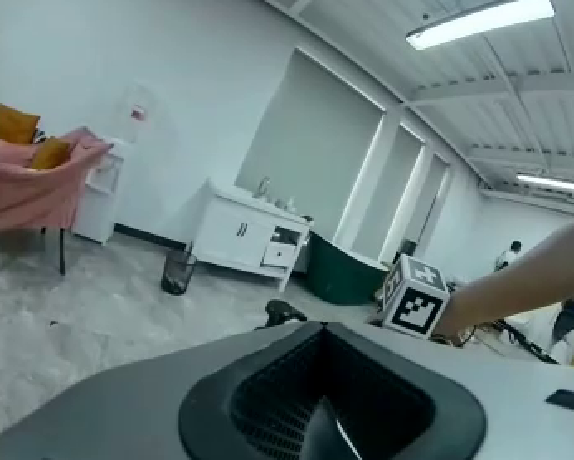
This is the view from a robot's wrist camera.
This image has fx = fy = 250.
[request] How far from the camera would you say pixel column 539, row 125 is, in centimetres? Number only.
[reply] 194.2
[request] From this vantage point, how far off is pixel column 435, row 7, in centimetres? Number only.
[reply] 135.3
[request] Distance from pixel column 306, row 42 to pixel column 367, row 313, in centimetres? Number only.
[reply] 332.5
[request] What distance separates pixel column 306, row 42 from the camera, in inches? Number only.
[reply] 94.3
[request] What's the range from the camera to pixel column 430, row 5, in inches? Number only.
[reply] 53.7
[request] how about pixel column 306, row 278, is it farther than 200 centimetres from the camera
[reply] yes
